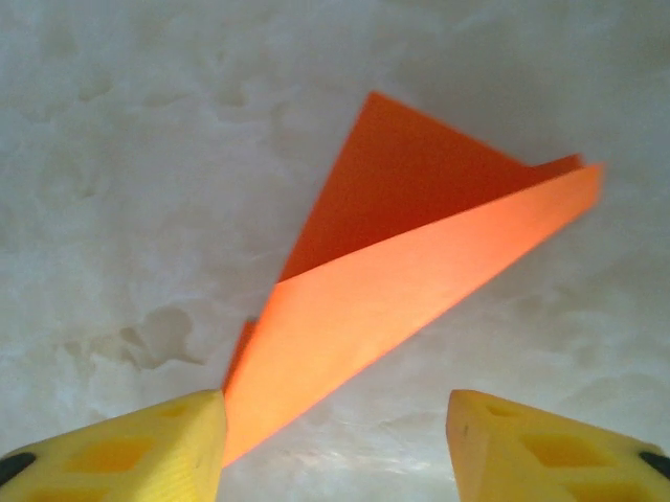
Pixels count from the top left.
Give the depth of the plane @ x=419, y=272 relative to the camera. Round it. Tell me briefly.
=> 13 centimetres or so.
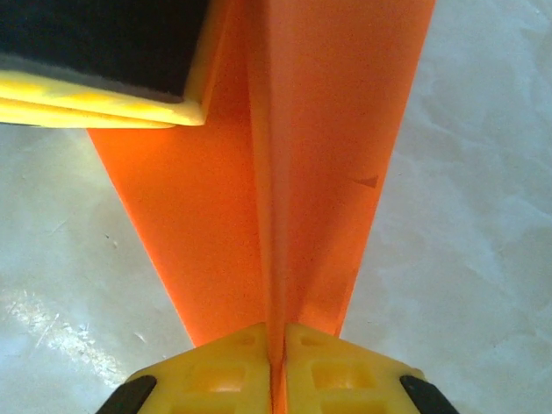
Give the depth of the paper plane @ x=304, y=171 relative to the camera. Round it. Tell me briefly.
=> 10 centimetres or so.
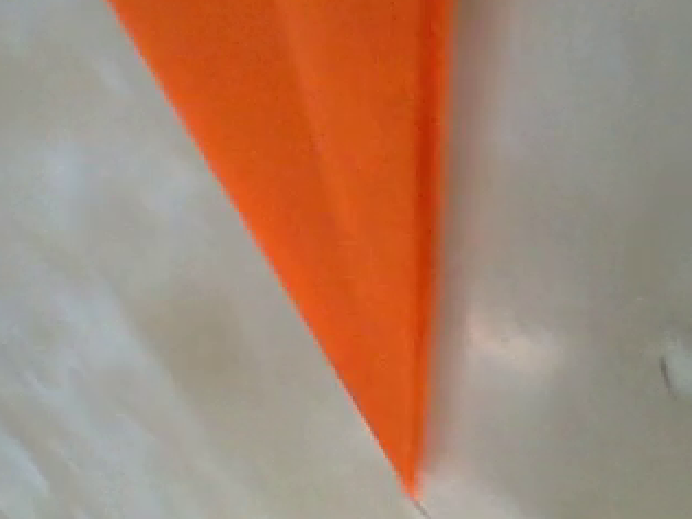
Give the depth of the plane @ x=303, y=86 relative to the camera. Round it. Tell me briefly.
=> 11 centimetres or so.
